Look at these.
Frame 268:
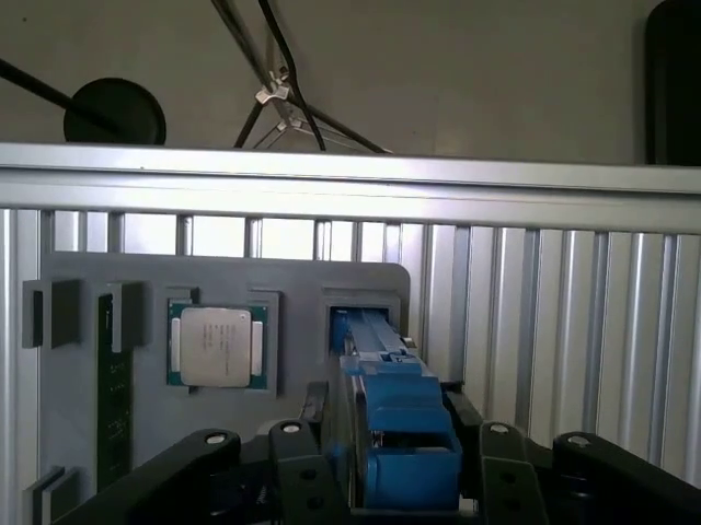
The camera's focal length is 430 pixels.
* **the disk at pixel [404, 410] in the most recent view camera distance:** 98 millimetres.
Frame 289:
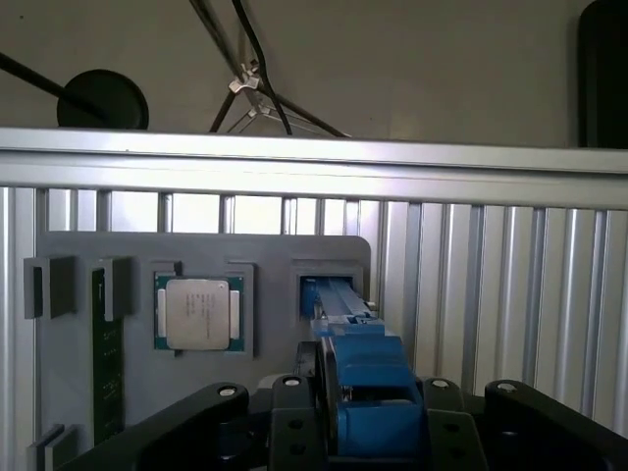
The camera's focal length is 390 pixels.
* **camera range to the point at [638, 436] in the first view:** 250 millimetres.
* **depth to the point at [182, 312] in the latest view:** 226 millimetres.
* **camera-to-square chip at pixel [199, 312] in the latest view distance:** 226 millimetres.
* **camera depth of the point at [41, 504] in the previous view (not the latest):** 223 millimetres.
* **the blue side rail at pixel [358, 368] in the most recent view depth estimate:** 102 millimetres.
